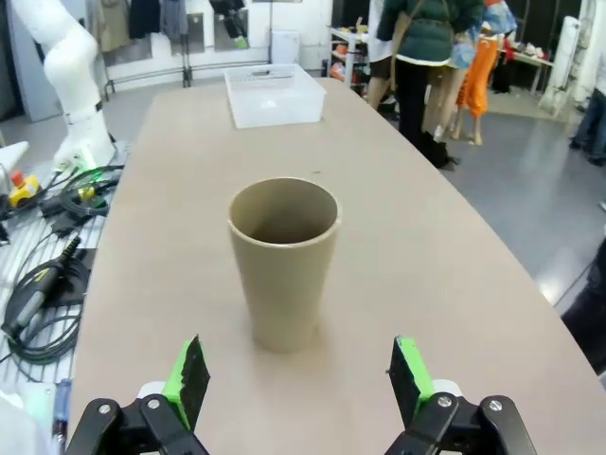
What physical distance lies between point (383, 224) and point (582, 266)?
76.83 inches

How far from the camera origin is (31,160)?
7.810 feet

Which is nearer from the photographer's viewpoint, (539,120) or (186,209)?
(186,209)

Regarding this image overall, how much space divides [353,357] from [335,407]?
57 mm

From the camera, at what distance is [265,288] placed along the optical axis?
259 mm

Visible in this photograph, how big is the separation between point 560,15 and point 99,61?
6519 mm

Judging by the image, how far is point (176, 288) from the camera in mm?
391

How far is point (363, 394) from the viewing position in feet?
0.996

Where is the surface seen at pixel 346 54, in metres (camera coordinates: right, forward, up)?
(0.395, 2.854, 1.721)

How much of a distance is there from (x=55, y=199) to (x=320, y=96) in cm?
68.4

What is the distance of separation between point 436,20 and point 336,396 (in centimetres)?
198.5

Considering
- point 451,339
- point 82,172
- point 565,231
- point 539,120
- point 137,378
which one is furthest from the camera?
point 539,120

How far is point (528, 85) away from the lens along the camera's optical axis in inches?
170.22

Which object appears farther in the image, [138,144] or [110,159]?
[110,159]

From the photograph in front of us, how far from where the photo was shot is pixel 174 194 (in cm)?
53.3

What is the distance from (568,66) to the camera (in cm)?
359.4

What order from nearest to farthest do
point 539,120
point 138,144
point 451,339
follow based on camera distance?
point 451,339, point 138,144, point 539,120

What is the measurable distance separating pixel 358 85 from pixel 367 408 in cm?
308.5

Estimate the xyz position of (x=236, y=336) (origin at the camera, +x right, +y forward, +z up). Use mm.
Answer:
(-70, 347, -101)

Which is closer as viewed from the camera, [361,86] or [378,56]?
[378,56]

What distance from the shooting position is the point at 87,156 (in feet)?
2.584

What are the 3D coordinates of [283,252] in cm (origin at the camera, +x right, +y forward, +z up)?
(-1.3, 22.7, -0.8)

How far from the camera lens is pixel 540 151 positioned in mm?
2763
